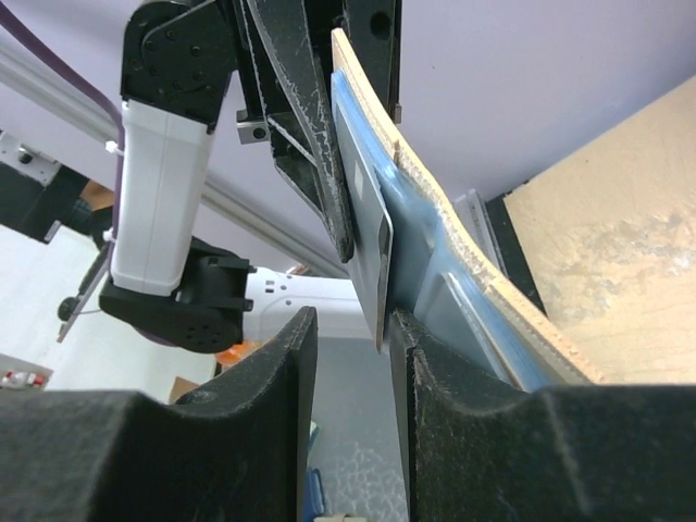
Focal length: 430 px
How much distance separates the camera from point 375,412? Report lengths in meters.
Approximately 0.646m.
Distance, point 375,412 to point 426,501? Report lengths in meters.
My estimate is 0.595m.
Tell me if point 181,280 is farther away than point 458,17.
no
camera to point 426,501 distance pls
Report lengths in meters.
Roughly 0.078m from the viewpoint.
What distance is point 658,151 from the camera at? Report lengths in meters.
It's about 0.520m away.
